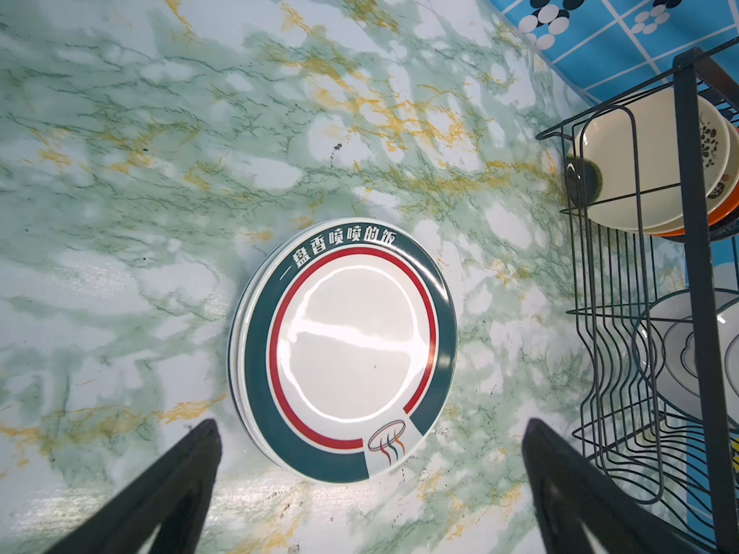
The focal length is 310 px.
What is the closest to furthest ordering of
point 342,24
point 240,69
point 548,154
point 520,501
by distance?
point 240,69
point 342,24
point 520,501
point 548,154

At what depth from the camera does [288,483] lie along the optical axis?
0.774ft

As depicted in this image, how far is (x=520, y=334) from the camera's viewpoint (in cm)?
37.9

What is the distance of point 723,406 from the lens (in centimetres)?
26.2

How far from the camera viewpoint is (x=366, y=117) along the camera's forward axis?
27.7 centimetres

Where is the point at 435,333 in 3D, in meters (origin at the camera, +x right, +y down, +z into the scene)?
(0.059, 0.046, 0.278)

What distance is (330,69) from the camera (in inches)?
10.26

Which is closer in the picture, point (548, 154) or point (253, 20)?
point (253, 20)

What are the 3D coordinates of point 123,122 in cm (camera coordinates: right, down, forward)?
(-15.6, -9.2, 18.9)

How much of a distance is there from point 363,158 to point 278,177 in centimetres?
8.1

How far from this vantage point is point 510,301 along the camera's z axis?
0.37 metres

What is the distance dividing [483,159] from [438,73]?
102 mm

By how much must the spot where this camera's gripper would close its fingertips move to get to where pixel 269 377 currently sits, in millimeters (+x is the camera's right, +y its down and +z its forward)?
(-65, 17, 111)

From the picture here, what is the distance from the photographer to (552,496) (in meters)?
0.09

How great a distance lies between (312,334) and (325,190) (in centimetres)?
11.1

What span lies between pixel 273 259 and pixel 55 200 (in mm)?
125

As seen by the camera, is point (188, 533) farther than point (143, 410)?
No

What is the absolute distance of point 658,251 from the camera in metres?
0.60

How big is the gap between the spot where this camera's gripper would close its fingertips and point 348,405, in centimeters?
15.8

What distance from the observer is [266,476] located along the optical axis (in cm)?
22.8

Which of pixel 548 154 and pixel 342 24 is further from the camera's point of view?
pixel 548 154

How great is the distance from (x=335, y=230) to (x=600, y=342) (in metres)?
0.46

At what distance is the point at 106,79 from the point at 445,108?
0.955 feet

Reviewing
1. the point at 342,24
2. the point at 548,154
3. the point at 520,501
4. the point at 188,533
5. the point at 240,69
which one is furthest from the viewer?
the point at 548,154

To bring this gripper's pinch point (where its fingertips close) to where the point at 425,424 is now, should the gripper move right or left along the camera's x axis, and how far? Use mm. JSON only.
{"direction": "right", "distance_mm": 47}

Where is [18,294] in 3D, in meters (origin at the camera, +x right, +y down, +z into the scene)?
(-0.190, 0.009, 0.166)

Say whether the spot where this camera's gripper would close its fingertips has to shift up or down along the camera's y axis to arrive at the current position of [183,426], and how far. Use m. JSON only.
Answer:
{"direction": "down", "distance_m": 0.044}
